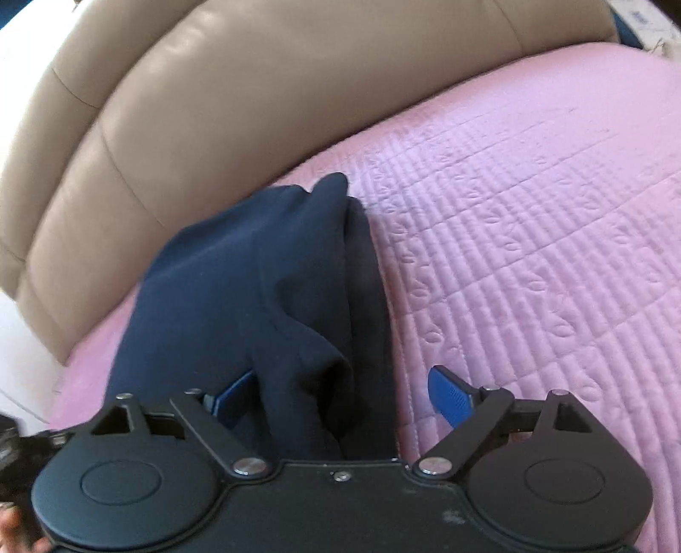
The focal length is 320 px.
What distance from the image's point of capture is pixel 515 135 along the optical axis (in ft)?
0.681

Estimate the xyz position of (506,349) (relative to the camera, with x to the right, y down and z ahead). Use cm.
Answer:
(7.1, 2.4, 12.5)

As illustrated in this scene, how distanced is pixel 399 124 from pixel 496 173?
0.646 ft

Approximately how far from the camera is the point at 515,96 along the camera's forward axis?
0.244 m

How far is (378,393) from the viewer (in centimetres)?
12.9

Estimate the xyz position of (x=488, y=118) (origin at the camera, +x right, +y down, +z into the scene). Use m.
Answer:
(0.135, -0.167, 0.242)

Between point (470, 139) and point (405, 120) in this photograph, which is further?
point (405, 120)

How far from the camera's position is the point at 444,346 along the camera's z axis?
144 millimetres

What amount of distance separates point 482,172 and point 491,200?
0.035 meters

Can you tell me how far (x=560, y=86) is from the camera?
21.2 cm

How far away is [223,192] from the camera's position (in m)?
0.473

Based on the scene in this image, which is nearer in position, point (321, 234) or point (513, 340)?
point (513, 340)

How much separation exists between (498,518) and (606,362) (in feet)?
0.301

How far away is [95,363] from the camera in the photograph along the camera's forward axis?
1.545ft

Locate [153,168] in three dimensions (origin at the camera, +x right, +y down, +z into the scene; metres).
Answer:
(-0.324, -0.214, 0.429)

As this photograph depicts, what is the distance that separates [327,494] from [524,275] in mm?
139

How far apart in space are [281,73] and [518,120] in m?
0.319

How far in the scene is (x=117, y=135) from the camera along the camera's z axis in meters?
0.389

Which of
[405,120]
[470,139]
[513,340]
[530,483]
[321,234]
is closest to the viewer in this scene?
[530,483]

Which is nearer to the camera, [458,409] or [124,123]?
[458,409]

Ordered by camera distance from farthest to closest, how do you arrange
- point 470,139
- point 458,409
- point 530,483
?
point 470,139 > point 458,409 > point 530,483

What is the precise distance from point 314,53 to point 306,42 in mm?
21

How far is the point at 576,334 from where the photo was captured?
107 millimetres
